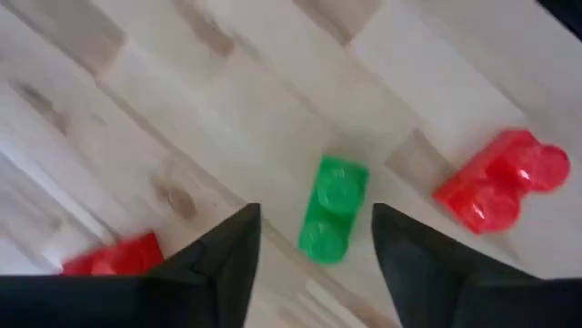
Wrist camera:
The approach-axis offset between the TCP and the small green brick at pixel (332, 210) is 5 centimeters.
